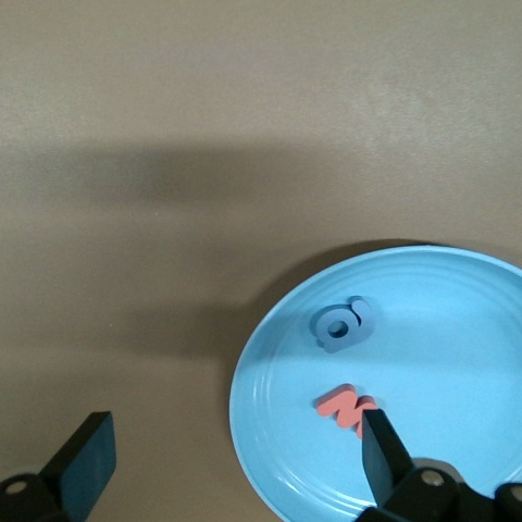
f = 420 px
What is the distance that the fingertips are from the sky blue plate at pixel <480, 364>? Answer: 0.147 m
